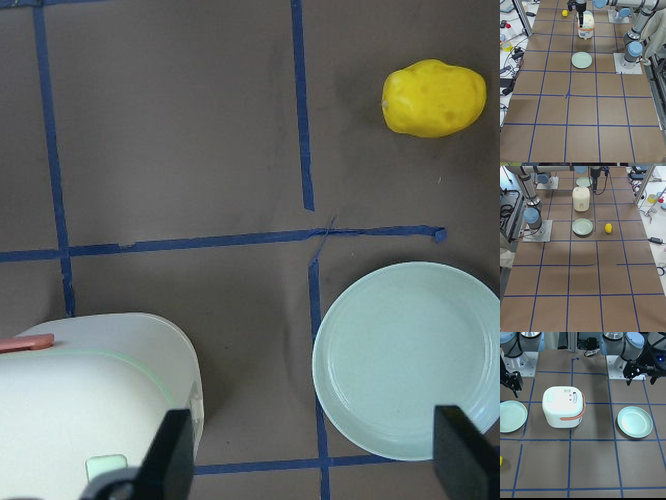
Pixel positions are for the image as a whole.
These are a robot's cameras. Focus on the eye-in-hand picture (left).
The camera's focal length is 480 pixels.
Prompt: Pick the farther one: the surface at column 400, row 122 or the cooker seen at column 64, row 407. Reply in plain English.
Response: From the camera's viewpoint, the farther of the surface at column 400, row 122 and the cooker seen at column 64, row 407 is the surface at column 400, row 122.

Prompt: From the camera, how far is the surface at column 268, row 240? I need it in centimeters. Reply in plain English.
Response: The distance between the lens and the surface at column 268, row 240 is 47.3 cm.

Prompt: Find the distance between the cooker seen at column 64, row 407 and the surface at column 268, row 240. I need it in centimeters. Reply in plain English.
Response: Taking depth into account, the cooker seen at column 64, row 407 and the surface at column 268, row 240 are 23.6 cm apart.

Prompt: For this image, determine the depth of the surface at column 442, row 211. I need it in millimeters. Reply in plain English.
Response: The range from the camera to the surface at column 442, row 211 is 459 mm.

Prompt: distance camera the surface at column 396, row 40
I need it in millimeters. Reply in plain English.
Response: From where the picture was taken, the surface at column 396, row 40 is about 442 mm away.

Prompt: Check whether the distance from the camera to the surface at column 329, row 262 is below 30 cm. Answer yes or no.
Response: No

